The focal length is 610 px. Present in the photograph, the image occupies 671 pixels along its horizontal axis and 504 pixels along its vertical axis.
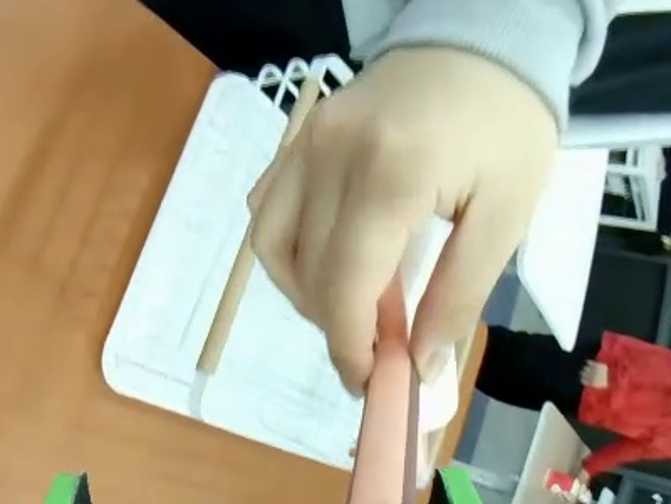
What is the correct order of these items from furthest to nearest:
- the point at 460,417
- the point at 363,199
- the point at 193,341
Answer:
the point at 460,417 → the point at 193,341 → the point at 363,199

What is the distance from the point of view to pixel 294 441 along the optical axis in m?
0.69

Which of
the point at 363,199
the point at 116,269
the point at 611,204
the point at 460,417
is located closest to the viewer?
the point at 363,199

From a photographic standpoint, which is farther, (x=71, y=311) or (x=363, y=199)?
(x=71, y=311)

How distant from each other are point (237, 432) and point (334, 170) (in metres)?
0.46

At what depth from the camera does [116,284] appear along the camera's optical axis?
489 millimetres

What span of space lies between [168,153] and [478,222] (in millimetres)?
368

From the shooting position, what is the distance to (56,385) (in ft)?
1.46

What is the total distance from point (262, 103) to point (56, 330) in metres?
0.30

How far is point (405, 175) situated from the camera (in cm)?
20.9

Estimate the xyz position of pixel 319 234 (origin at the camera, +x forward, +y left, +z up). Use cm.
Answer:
(22.4, 0.6, 0.7)

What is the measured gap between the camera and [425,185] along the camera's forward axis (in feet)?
0.69

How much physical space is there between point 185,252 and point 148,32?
0.20 m

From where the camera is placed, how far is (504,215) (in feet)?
0.74

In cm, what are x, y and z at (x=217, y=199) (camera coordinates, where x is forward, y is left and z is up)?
(56.8, 11.1, 5.1)

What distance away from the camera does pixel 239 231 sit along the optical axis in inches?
23.41

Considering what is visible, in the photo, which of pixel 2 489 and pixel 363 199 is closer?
pixel 363 199

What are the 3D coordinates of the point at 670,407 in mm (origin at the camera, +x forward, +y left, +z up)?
(1975, -1257, -531)

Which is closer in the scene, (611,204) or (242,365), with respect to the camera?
(242,365)

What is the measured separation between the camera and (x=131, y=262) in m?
0.50

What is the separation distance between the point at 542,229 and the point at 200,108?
92.6 centimetres

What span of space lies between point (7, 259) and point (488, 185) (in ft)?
1.16

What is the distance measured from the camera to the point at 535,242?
4.045ft
